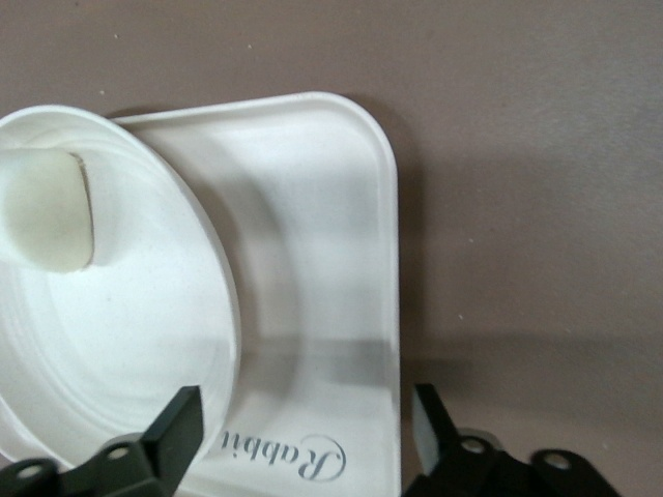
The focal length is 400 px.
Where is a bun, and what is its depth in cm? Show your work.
Position in the image: (47, 212)
Opposite edges: (43, 149), (51, 271)
Apparent span = sqrt((51 - 43)**2 + (271 - 149)**2) = 122 px
Actual span ~ 6.2 cm
Distance from the camera = focal length * actual span / apparent span = 400 * 6.2 / 122 = 20.3 cm
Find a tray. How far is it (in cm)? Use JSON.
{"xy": [321, 238], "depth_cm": 17.6}
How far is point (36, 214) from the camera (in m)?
0.191
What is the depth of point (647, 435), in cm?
14.9
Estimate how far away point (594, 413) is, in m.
0.154
